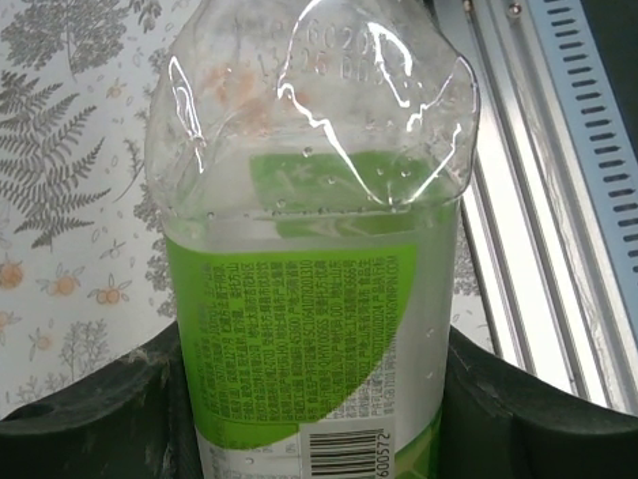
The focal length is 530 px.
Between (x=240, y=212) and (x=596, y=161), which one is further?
(x=596, y=161)

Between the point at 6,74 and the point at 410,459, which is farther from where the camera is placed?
the point at 6,74

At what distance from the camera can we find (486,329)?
360 mm

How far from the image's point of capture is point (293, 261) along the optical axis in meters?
0.08

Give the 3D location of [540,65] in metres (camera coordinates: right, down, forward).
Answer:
(0.169, -0.132, 0.408)

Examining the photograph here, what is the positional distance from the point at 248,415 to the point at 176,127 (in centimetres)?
4.9

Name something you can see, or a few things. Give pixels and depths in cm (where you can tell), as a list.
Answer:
- clear bottle (305, 327)
- metal rail (538, 191): 38.3 cm

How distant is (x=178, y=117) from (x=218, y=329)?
34 millimetres

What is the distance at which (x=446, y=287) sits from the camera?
9.1 cm

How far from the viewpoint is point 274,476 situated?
0.10 m

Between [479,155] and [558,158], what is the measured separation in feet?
0.19

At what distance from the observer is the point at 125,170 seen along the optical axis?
0.40 meters

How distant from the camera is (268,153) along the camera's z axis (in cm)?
7.7

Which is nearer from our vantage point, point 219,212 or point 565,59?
point 219,212

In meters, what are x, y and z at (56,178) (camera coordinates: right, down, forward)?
(-0.201, -0.046, 0.404)

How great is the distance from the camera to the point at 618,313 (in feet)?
1.18

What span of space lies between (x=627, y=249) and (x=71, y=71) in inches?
17.43

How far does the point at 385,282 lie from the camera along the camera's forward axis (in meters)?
0.08
